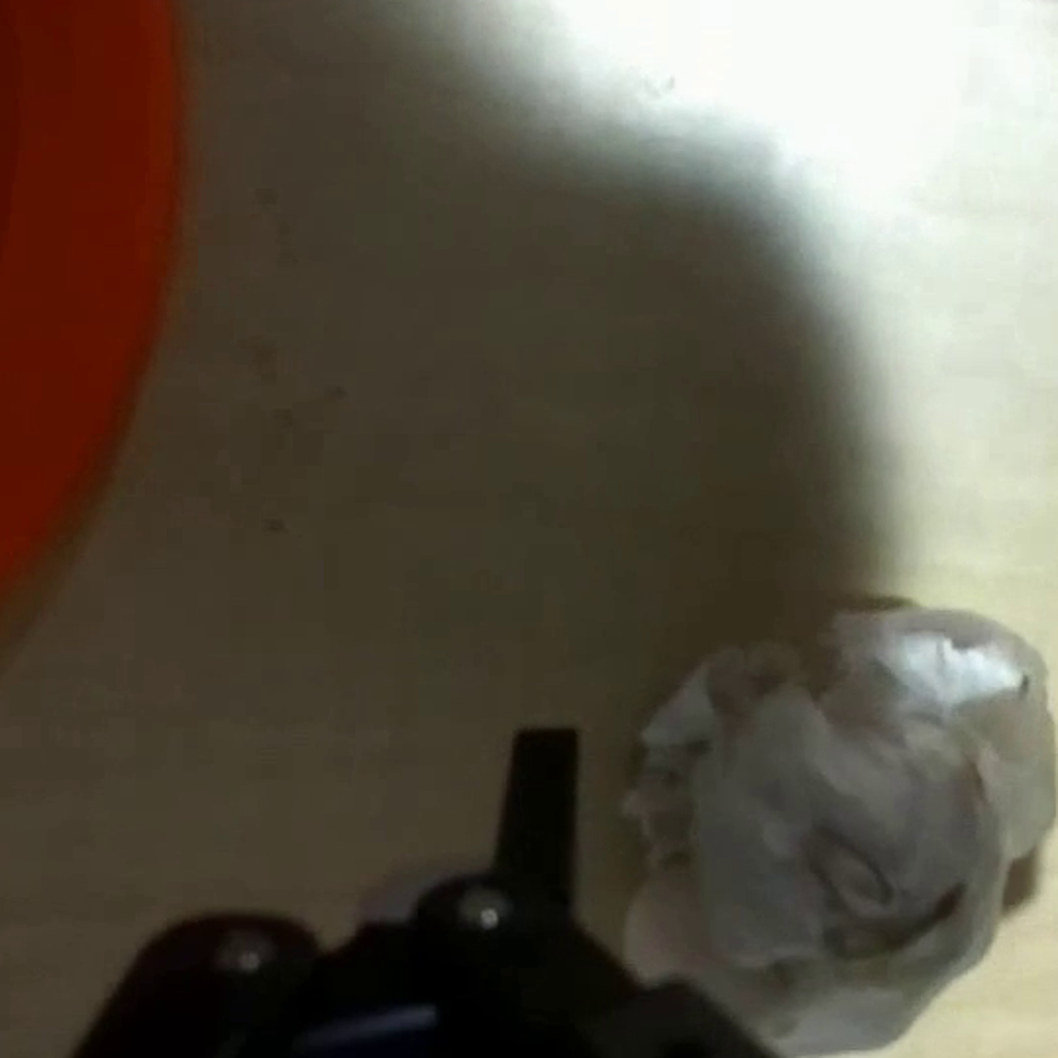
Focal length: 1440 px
Input: The paper at column 852, row 837 would end up on which side, left or right, if the picture were turned through 180°?
Output: Left.
Input: Facing the same way as the lens, would the paper at column 852, row 837 be off to your left or right?
Output: Right.
